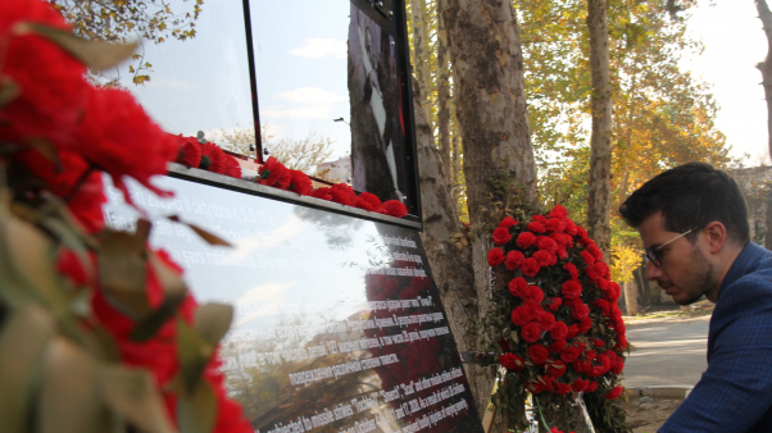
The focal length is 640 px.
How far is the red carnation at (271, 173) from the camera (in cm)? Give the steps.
Opposite edges: (260, 168), (290, 177)
True size: about 12.0 cm
Apparent size = sqrt((290 - 260)^2 + (177 - 168)^2) = 31 px
Distance from the camera = focal length * true size / apparent size = 640 * 12.0 / 31 = 247.7 cm
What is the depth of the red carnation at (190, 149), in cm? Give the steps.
Opposite edges: (189, 136), (189, 166)
True size: about 9.7 cm
Apparent size = 166 - 136 = 30 px
Distance from the camera = focal length * true size / apparent size = 640 * 9.7 / 30 = 206.9 cm
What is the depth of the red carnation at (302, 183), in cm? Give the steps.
Opposite edges: (301, 171), (301, 194)
True size: about 9.6 cm
Apparent size = 194 - 171 = 23 px
Distance from the camera = focal length * true size / apparent size = 640 * 9.6 / 23 = 267.1 cm
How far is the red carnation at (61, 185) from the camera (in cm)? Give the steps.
Opposite edges: (25, 149), (102, 227)
True size: about 12.1 cm
Apparent size = sqrt((102 - 25)^2 + (227 - 149)^2) = 110 px
Distance from the camera = focal length * true size / apparent size = 640 * 12.1 / 110 = 70.4 cm
